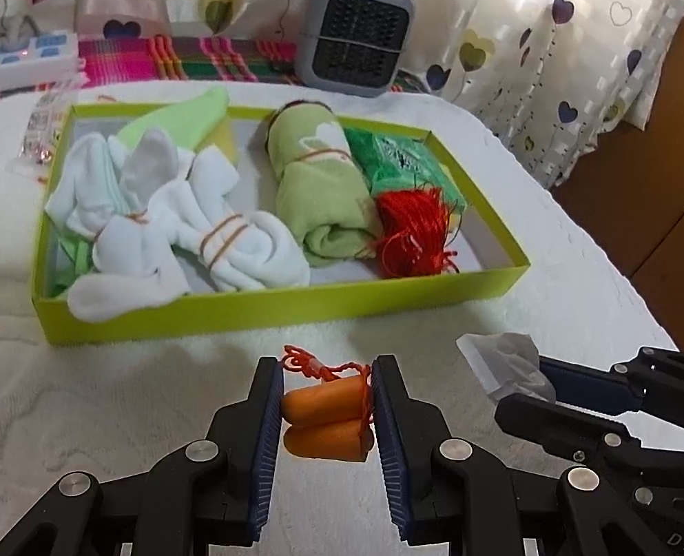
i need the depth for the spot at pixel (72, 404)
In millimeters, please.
145 millimeters.
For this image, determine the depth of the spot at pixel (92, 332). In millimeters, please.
157 millimeters.
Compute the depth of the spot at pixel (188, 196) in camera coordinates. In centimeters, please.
18.7 centimeters.
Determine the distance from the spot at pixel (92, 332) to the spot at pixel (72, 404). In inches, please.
1.3 inches.
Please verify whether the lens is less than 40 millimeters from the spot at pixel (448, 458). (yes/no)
No.
